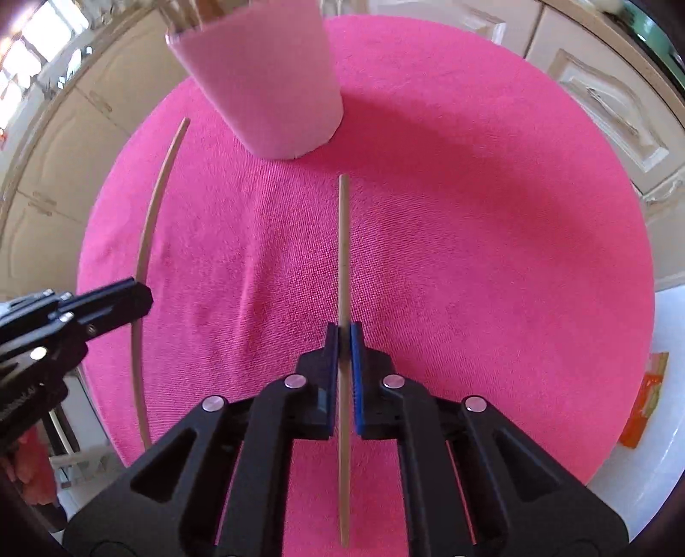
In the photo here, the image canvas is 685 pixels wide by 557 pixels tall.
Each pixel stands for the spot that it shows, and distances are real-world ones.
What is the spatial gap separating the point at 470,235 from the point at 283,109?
4.83 inches

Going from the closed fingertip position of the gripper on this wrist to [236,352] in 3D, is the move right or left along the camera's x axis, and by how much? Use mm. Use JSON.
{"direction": "left", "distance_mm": 63}

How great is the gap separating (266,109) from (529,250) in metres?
0.167

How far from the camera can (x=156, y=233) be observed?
0.162 meters

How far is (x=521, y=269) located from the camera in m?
0.126

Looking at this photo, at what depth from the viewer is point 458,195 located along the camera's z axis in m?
0.140

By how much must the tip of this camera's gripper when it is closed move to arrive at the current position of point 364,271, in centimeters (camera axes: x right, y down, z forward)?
(0.9, -3.2, 0.7)

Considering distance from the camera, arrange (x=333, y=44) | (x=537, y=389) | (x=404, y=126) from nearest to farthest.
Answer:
(x=537, y=389), (x=404, y=126), (x=333, y=44)

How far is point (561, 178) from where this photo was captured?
0.441 ft

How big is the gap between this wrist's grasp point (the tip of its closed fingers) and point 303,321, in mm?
24

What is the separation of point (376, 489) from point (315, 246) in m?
0.145

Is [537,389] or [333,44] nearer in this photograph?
[537,389]

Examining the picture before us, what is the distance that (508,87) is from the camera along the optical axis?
0.517ft

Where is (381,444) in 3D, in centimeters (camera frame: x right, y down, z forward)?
(1.9, 9.5, 11.4)

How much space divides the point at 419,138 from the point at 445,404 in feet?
0.493

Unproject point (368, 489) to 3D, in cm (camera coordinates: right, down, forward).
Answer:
(1.3, 12.7, 10.8)

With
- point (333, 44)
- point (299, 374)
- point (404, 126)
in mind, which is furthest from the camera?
point (333, 44)

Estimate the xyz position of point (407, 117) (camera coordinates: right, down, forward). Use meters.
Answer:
(0.042, -0.100, 0.157)

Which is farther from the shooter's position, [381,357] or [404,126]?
[404,126]

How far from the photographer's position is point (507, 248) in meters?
0.130

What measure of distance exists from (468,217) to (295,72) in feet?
0.393

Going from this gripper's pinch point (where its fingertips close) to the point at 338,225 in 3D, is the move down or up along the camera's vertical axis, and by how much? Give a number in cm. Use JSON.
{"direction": "up", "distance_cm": 5.7}

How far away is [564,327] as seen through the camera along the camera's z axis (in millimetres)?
114

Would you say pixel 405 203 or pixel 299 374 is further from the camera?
pixel 405 203

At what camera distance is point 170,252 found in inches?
6.14

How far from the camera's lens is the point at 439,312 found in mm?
127
